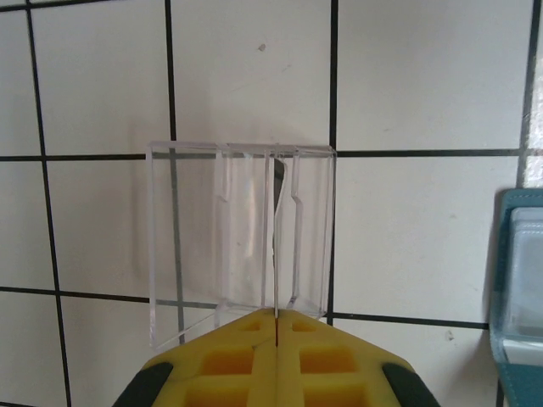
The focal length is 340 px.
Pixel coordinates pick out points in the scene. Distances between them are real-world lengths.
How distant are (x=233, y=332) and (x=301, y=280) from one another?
138mm

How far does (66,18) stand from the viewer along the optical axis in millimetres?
217

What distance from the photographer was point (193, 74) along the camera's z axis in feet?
0.675

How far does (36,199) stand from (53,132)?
0.167ft

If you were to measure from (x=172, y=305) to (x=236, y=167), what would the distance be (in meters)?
0.106

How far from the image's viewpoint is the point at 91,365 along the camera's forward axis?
0.825 feet

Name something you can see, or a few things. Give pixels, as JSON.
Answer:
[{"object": "open clear box", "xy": [242, 229]}]

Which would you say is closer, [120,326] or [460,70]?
[460,70]

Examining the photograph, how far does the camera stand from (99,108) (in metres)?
0.221

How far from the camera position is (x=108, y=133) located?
222mm

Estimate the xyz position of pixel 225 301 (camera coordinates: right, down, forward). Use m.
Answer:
(-0.030, 0.064, 0.222)

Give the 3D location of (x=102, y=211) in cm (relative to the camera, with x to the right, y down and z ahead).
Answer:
(-11.6, 0.4, 23.2)

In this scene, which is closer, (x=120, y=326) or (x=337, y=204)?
(x=337, y=204)

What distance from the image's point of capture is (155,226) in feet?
0.738

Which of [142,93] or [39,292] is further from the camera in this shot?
[39,292]

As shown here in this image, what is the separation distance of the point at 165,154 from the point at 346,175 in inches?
4.51

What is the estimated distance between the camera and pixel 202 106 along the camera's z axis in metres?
0.208

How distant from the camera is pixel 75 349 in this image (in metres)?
0.253
